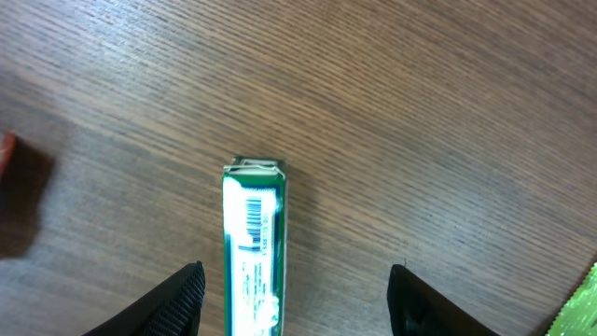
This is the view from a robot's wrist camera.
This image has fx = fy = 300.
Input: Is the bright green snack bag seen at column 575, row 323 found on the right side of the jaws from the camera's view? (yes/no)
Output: yes
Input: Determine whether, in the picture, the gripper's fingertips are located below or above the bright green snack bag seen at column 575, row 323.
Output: In the picture, the gripper's fingertips are above the bright green snack bag seen at column 575, row 323.
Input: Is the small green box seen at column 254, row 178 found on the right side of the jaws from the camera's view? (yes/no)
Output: no
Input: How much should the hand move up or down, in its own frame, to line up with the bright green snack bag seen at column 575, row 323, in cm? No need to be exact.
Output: Go 8cm down.
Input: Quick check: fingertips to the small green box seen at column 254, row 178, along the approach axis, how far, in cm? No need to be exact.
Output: Still 3cm.
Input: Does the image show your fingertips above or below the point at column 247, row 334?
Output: In the image, the fingertips are above the point at column 247, row 334.
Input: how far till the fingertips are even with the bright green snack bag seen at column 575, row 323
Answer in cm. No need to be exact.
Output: 5cm ahead.
